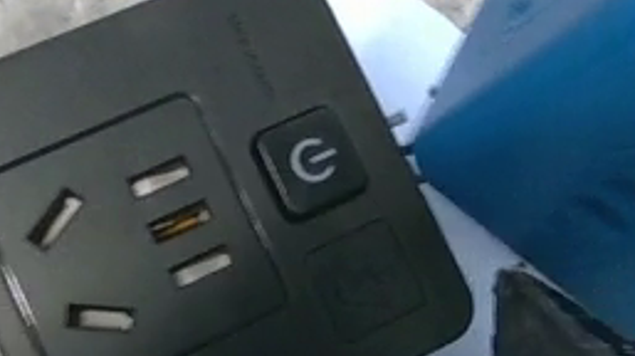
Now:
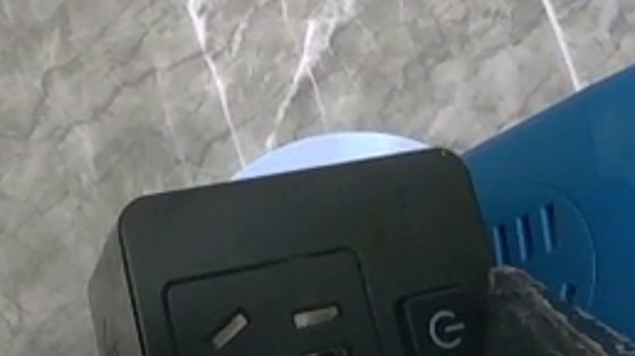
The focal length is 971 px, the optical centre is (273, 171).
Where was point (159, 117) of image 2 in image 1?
[68, 1]
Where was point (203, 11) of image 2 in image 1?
out of view
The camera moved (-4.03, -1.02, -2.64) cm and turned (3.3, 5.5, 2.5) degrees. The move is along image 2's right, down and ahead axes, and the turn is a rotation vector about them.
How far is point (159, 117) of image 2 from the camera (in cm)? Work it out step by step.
Same point in image 1: (68, 1)
Lens distortion: small
Without the rotation = (68, 1) rotated by (-3.3, -5.5, -2.5) degrees = (-36, 66)
Disparity in x = -36 − 159 = -195 px
Pixels from centre = -36 − 273 = -309 px
Depth = (focal length × move right − pixels from centre × move ahead) / disparity = (971 × (-4.03) − (-309) × (-2.64)) / (-195) = (-3913.13 − 815.76) / (-195) = -4728.89 / (-195) = 24.3 cm
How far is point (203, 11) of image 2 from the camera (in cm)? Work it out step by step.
Same point in image 1: out of view, so can't triangulate
Depth ≈ 25.4 cm
